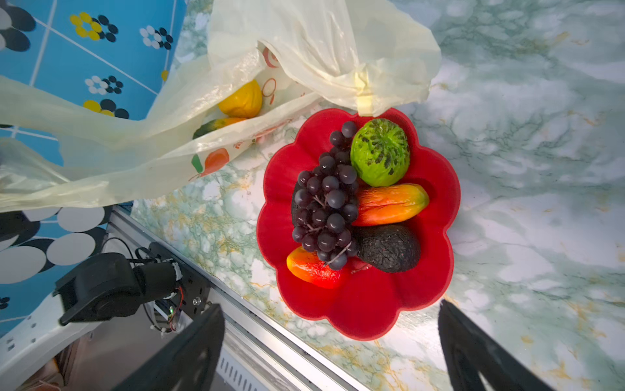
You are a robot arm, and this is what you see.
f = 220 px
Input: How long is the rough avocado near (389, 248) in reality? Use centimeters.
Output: 6.4 centimeters
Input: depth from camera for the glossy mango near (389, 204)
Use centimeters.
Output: 24.3 centimeters
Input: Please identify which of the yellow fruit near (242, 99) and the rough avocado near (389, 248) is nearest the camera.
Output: the rough avocado
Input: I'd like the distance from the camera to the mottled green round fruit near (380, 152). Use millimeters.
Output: 217 millimeters
